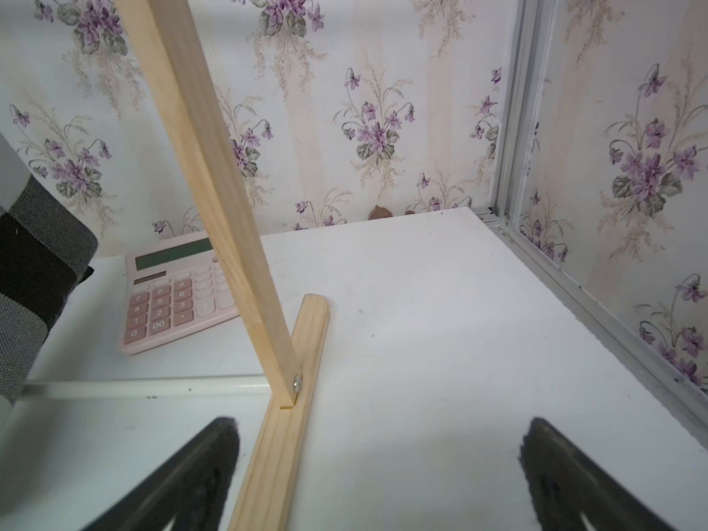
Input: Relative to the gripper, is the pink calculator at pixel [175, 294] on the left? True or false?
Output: True
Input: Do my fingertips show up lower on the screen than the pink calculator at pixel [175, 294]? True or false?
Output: True
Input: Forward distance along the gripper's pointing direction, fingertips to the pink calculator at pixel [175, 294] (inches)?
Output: 8.7 in
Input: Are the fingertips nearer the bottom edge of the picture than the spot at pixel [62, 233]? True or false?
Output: True
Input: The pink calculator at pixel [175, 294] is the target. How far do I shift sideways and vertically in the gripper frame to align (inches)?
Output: Left 8.8 in; down 3.5 in
